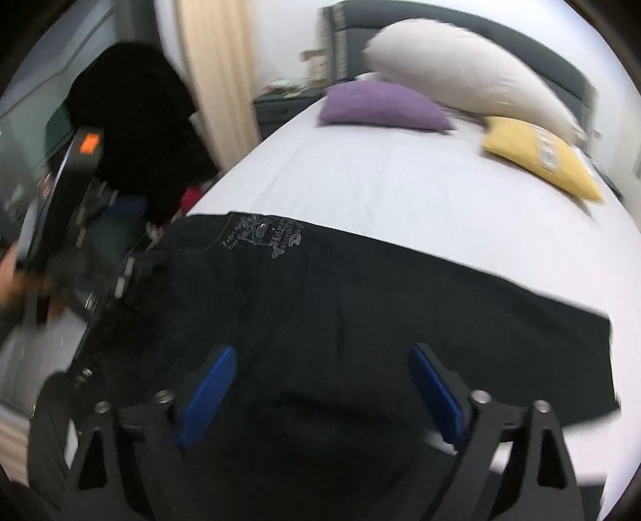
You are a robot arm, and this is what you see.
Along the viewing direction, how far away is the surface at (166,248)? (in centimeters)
I'd say 31.8 centimeters.
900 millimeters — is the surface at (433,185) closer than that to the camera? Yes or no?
yes
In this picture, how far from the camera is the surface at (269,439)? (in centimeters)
I'd estimate 17.7 centimeters.
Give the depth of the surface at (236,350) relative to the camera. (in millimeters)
I'd say 232 millimeters.
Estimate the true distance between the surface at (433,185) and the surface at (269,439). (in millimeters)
Approximately 522 millimeters.
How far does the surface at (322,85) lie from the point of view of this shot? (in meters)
1.475 meters.
